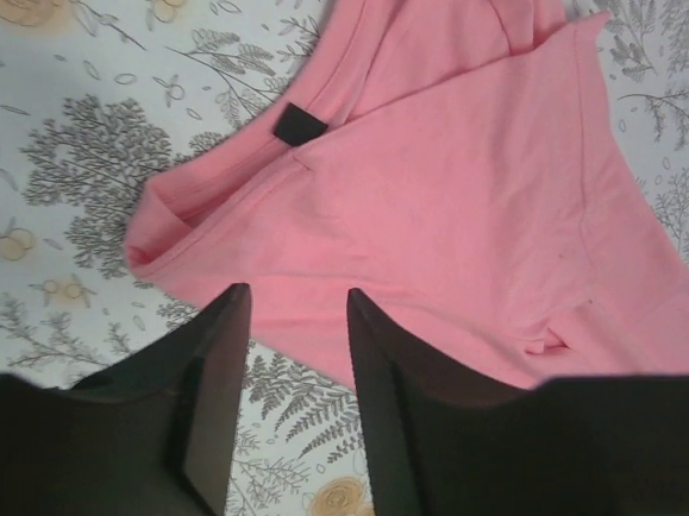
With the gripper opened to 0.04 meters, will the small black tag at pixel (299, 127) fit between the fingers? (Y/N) Y
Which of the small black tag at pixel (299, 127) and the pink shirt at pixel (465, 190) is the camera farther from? the pink shirt
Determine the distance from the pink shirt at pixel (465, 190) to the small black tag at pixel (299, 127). roughly 105 millimeters
